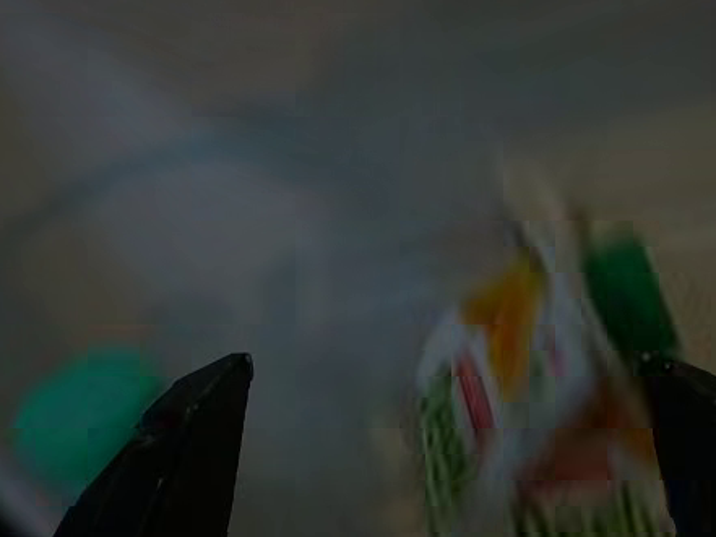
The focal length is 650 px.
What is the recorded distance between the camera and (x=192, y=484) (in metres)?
0.083

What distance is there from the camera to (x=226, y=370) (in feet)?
0.343

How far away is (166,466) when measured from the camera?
0.249 feet

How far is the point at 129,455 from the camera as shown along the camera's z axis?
0.079m

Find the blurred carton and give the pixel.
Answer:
(547,461)

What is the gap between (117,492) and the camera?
0.074 metres
